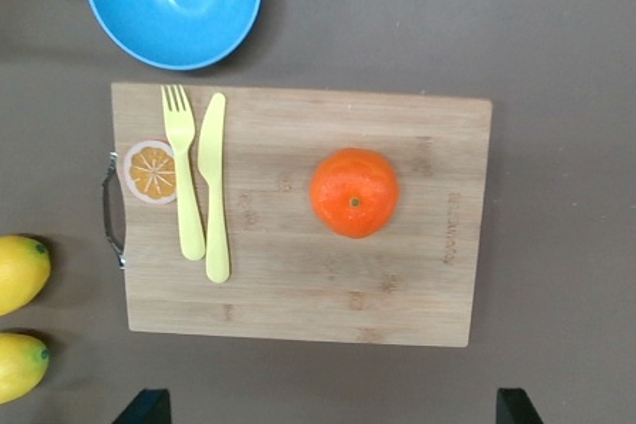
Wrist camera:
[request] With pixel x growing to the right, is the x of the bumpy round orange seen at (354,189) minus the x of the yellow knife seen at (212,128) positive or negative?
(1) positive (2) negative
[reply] (1)
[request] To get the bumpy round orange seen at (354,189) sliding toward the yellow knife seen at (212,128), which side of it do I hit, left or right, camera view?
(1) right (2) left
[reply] (1)
